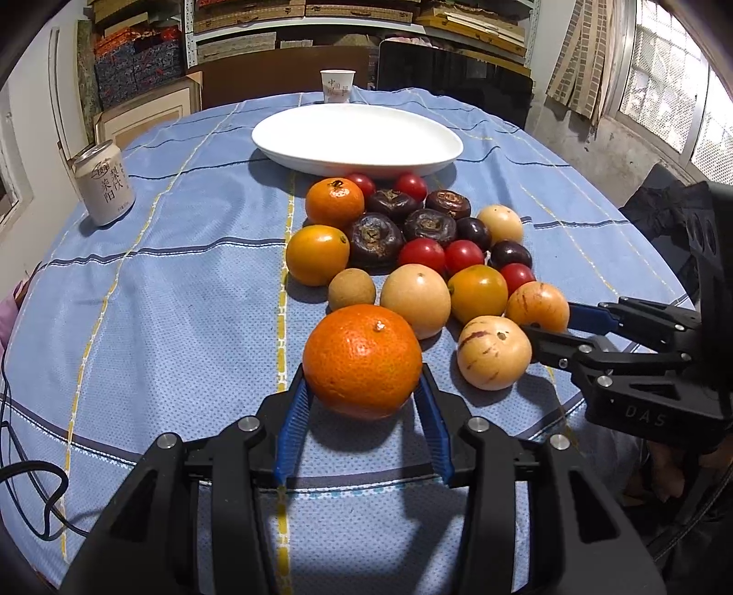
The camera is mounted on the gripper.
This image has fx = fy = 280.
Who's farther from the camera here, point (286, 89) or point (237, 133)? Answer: point (286, 89)
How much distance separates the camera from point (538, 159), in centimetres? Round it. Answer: 39
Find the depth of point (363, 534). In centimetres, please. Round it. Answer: 9
